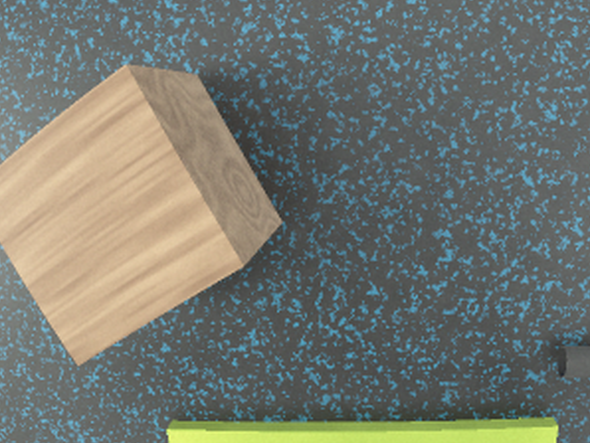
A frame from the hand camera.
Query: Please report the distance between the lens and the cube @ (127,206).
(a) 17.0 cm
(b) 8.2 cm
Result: b
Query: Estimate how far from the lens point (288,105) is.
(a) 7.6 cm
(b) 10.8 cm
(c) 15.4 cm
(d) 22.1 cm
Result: b
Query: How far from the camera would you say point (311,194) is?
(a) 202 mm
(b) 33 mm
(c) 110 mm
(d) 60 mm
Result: c
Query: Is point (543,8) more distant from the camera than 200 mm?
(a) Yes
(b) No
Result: b
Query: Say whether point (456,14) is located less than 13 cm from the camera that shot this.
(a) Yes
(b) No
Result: a
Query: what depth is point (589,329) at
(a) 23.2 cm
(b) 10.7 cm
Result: b
